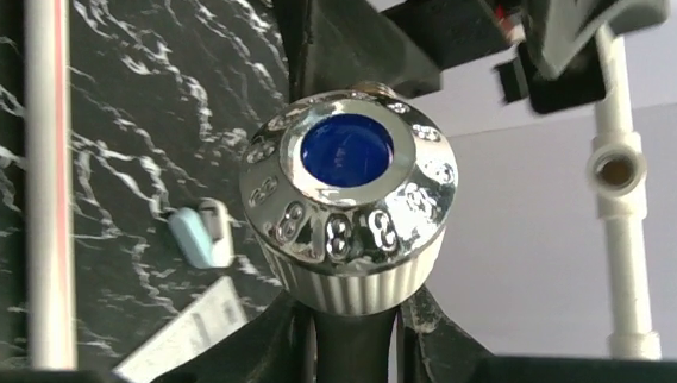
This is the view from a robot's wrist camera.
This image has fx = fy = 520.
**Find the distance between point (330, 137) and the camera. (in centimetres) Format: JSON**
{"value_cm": 9.0}

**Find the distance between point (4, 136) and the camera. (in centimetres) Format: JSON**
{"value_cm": 36.9}

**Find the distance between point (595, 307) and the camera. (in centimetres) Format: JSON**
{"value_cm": 73.5}

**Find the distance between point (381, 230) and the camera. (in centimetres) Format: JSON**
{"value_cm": 8.2}

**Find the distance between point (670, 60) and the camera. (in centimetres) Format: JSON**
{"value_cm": 76.6}

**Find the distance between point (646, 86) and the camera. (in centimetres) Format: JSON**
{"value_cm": 82.0}

